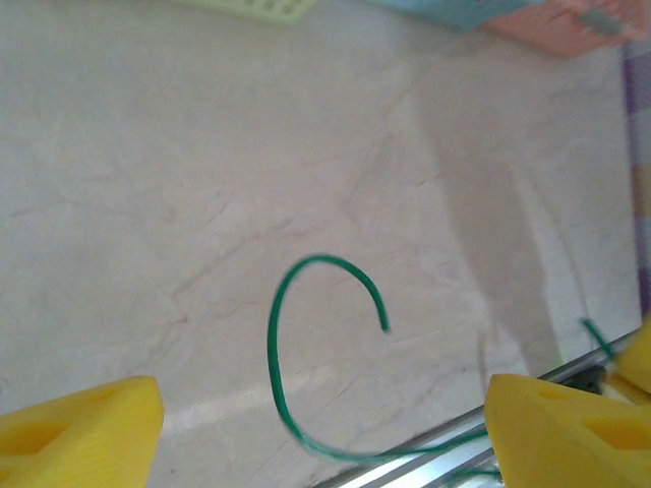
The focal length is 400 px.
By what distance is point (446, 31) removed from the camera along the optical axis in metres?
0.403

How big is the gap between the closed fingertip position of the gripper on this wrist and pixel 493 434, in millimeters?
40

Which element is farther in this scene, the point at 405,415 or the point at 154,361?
the point at 405,415

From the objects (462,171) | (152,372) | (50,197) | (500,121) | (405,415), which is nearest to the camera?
(50,197)

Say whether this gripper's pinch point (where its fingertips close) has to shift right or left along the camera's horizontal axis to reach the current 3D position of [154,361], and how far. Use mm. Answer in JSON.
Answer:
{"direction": "left", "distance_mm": 107}

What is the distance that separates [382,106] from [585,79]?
37.6cm

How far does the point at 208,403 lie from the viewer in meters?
0.272

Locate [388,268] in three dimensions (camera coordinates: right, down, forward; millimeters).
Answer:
(61, 21, 357)

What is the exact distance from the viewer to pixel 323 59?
1.074 ft

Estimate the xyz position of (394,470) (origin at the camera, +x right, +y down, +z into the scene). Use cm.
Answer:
(6.6, 19.9, 35.0)

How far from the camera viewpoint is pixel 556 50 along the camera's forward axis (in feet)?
1.592

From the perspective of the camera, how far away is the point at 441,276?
0.391m

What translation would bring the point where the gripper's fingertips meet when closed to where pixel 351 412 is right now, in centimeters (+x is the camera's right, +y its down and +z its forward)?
(2.6, 10.4, 23.9)

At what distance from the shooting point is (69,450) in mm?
63

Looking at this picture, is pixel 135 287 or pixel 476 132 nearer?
pixel 135 287

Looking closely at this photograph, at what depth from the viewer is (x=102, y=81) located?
0.244 meters

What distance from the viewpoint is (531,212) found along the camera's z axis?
0.472 meters

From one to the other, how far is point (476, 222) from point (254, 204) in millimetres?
247

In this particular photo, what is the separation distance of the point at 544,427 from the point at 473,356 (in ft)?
1.215

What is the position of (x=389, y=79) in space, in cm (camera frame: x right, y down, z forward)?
(6.3, -15.1, 36.3)

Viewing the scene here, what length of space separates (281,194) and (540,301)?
357 mm

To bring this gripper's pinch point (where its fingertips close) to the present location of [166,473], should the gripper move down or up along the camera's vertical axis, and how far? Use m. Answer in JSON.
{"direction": "down", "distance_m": 0.113}

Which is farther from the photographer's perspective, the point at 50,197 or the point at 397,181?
the point at 397,181

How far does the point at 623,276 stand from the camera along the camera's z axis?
1.928 feet

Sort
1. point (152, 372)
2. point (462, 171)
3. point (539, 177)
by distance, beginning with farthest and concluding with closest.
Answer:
1. point (539, 177)
2. point (462, 171)
3. point (152, 372)

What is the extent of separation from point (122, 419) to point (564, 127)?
594 mm

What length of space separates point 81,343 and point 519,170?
460 mm
